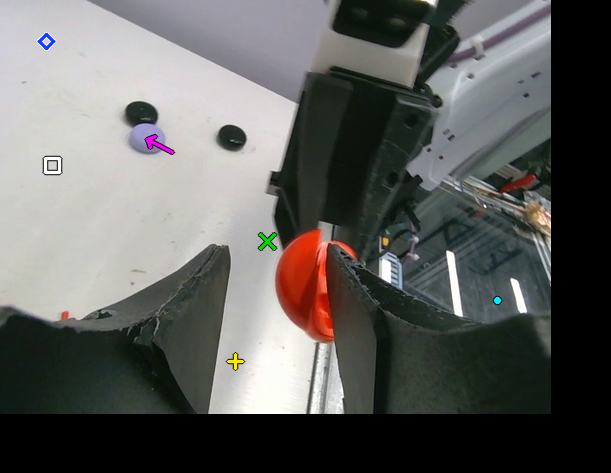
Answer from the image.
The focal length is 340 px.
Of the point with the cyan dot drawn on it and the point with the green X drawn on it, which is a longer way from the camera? the point with the cyan dot drawn on it
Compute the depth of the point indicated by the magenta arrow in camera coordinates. around 48.8 centimeters
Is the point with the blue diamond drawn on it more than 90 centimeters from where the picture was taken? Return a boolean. false
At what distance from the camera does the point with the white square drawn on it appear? around 42.6 centimeters
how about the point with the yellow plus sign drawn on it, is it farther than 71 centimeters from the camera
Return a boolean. false
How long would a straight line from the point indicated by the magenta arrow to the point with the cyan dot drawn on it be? around 65.7 centimeters
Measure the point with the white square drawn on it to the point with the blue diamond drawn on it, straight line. around 27.3 centimeters
